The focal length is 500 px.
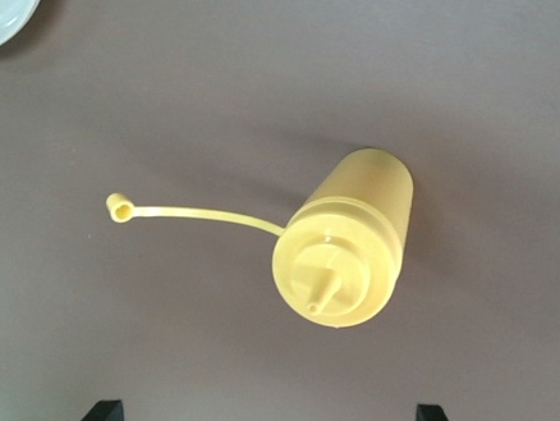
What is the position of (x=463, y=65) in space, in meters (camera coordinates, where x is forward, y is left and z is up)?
(0.342, -0.128, 0.101)

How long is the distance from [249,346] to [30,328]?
9.97 inches

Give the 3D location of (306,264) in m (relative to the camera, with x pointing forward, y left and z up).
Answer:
(0.231, -0.013, -0.025)

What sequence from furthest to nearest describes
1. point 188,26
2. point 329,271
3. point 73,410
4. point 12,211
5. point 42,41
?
point 73,410 > point 12,211 > point 42,41 > point 188,26 > point 329,271

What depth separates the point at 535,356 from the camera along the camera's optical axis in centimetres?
38.8

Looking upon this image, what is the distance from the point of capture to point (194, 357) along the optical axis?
490 mm

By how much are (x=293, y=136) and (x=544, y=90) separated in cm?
18.2

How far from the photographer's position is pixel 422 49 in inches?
13.65

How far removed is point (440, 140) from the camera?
0.361m

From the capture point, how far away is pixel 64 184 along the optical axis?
1.541 ft

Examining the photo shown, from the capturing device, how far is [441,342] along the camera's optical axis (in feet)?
1.342

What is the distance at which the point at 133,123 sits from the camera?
42.9 centimetres

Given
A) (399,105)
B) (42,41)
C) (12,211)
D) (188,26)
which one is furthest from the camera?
(12,211)

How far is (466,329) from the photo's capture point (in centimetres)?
39.9

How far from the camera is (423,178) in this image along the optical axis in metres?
0.373

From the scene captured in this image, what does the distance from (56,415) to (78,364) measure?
0.089 meters

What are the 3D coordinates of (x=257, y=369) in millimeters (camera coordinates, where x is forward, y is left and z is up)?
(473, 21, -153)

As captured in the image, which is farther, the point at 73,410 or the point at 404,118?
the point at 73,410

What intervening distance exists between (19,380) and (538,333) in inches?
21.65

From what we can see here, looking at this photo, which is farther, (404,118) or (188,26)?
(188,26)

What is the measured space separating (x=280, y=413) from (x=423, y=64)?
1.139 feet

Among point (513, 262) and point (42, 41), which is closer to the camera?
point (513, 262)

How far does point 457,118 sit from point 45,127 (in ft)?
1.156
